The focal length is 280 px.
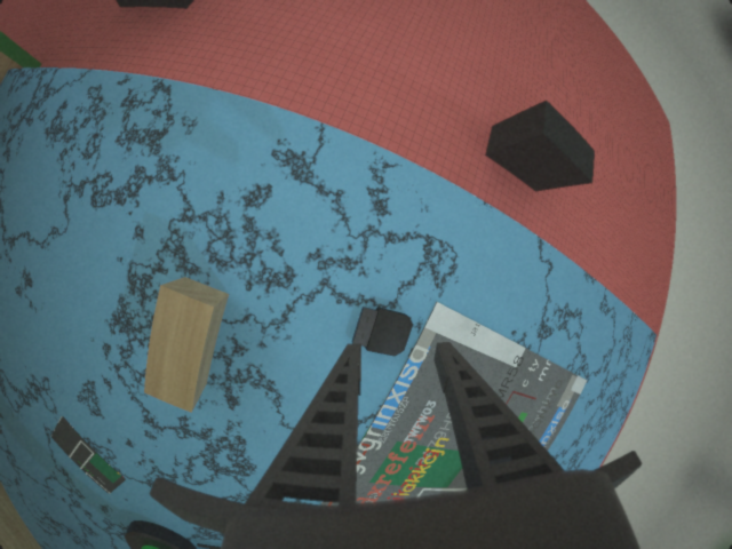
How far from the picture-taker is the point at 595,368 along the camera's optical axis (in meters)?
0.290

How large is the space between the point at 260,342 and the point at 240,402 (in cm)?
5.0

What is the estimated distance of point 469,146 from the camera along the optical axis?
121.2cm

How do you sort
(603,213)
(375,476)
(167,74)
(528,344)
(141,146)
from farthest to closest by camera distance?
1. (603,213)
2. (167,74)
3. (528,344)
4. (375,476)
5. (141,146)

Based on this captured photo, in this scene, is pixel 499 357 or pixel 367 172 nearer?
pixel 367 172

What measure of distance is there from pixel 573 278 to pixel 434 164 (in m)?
1.050

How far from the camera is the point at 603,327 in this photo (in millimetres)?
283

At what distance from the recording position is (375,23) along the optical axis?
1.020 meters

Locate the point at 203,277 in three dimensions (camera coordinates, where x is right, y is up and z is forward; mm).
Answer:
(-104, -2, 160)

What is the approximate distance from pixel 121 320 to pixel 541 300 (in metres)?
0.354

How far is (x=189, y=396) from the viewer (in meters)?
0.128

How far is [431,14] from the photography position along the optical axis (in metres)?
1.084

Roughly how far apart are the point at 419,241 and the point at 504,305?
0.330 ft

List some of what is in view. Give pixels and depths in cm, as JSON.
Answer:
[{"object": "block", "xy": [183, 341], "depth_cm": 12.5}, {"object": "plug", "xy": [382, 331], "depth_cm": 18.7}, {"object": "card", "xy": [114, 471], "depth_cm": 14.3}]

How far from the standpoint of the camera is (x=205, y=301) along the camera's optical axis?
13.1 cm

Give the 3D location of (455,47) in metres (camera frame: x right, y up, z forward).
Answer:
(0.490, 1.240, 1.141)

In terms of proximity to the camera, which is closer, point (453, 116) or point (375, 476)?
point (375, 476)

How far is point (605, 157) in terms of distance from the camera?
1567 millimetres
